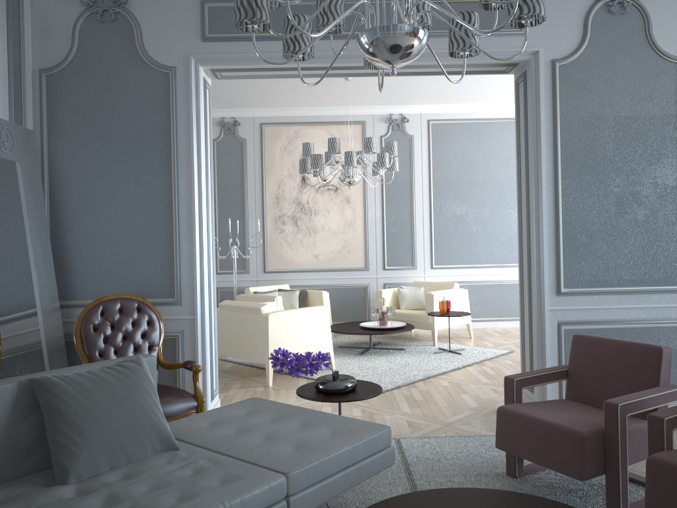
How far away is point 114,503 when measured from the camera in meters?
1.67

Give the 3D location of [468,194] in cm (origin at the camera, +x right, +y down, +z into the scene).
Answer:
(160, -61, 723)

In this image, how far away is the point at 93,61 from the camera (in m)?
3.54

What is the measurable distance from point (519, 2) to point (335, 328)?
14.4 feet

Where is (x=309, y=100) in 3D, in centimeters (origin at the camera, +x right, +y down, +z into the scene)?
(-33, -165, 679)

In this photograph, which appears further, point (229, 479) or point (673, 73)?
point (673, 73)

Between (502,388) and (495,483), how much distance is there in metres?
1.76

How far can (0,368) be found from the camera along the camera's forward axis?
110 inches

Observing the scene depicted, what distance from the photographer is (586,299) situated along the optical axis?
358 centimetres

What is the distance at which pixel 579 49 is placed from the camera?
3.57m

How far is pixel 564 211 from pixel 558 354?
2.87 feet

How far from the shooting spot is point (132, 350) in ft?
10.7

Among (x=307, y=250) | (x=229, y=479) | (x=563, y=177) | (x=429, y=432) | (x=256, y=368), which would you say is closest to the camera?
(x=229, y=479)

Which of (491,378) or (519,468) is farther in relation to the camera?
(491,378)

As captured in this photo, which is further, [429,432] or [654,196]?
[654,196]

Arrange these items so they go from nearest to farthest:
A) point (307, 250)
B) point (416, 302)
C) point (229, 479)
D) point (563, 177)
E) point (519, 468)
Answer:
point (229, 479)
point (519, 468)
point (563, 177)
point (416, 302)
point (307, 250)

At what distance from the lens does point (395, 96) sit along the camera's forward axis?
6697 millimetres

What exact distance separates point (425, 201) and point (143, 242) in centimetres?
434

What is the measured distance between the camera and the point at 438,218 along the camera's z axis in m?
7.22

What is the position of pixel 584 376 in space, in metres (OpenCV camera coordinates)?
(1.15, 0.62, 2.74)

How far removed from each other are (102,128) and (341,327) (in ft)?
10.5

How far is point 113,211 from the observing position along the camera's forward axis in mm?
3542

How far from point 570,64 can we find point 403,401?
2417 millimetres
